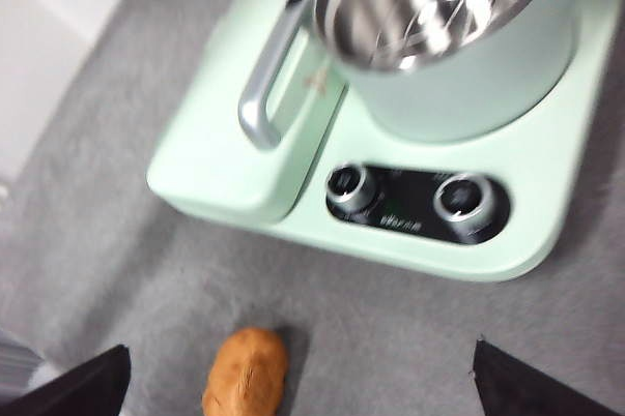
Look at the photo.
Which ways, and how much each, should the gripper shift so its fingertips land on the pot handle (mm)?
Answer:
left by 34, up by 29, forward by 257
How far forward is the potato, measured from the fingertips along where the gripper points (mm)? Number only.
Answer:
179
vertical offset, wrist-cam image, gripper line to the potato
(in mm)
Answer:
down by 153
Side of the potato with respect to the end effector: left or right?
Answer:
left
